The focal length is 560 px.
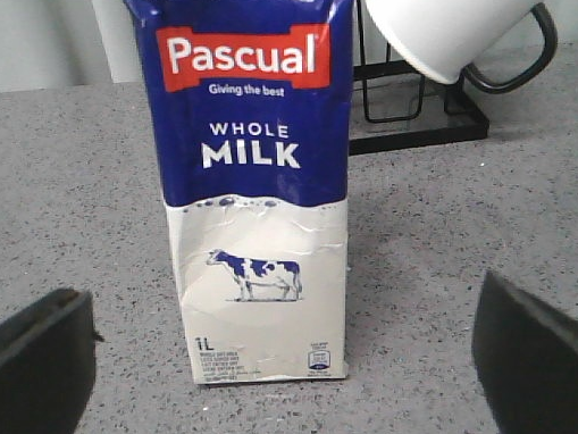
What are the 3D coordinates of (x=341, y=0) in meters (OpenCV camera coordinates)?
(0.016, -0.066, 0.167)

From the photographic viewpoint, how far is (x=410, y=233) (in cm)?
35.9

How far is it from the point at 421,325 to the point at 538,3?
217 mm

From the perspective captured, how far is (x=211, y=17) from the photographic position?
169 mm

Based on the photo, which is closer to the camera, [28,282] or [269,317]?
[269,317]

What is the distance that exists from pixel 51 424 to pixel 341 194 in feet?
0.460

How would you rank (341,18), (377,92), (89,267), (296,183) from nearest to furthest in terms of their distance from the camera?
1. (341,18)
2. (296,183)
3. (89,267)
4. (377,92)

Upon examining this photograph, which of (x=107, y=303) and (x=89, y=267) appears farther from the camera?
(x=89, y=267)

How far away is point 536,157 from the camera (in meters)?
0.416

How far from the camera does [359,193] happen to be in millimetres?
396

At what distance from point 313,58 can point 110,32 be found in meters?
0.410

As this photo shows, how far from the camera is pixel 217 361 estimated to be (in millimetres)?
263

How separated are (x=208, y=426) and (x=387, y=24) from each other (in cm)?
26.5

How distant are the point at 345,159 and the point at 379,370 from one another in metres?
0.129

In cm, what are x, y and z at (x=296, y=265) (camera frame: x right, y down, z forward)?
(0.3, 1.9, 22.5)

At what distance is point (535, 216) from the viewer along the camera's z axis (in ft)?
1.194

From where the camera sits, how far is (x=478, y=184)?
39.5 centimetres

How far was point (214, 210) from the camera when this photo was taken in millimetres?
212

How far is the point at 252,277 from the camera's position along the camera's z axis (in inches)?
9.08

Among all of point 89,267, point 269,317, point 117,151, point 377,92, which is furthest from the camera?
point 377,92

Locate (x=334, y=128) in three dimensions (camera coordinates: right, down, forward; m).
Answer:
(0.016, -0.030, 0.190)

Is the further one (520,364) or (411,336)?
(411,336)

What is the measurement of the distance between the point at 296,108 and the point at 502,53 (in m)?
0.448
